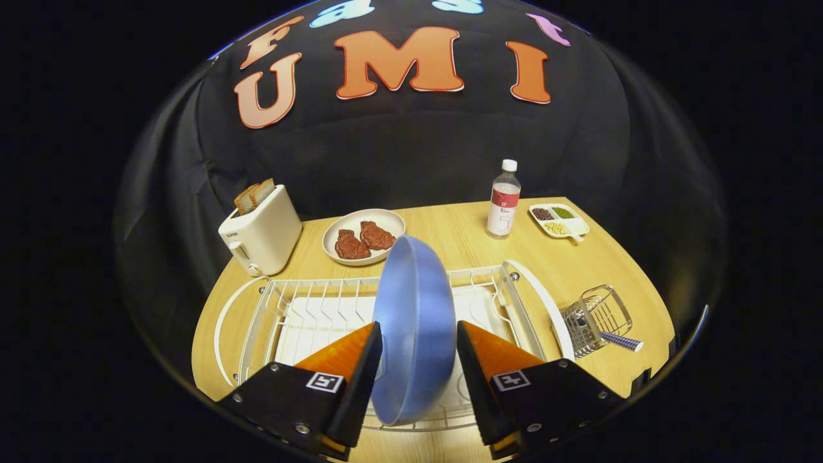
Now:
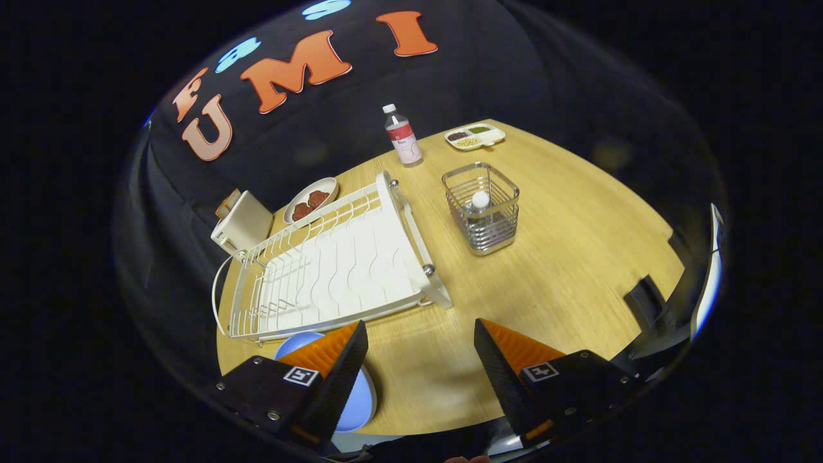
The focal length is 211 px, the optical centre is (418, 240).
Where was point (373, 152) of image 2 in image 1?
[444, 197]
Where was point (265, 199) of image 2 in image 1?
[298, 202]
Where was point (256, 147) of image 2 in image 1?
[311, 136]
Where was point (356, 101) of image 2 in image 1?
[448, 128]
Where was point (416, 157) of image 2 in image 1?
[507, 231]
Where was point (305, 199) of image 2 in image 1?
[354, 227]
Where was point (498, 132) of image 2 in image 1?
[582, 223]
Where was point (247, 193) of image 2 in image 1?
[281, 189]
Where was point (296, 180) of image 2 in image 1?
[341, 192]
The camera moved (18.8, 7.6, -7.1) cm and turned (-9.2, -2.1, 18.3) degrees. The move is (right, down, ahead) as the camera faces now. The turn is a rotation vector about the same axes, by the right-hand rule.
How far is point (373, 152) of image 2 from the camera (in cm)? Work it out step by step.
Same point in image 1: (444, 197)
Lens distortion: too large to triangulate
Estimated depth ~ 68.5 cm
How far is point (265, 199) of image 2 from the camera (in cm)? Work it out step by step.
Same point in image 1: (298, 202)
Lens distortion: too large to triangulate
Estimated depth ~ 70.6 cm
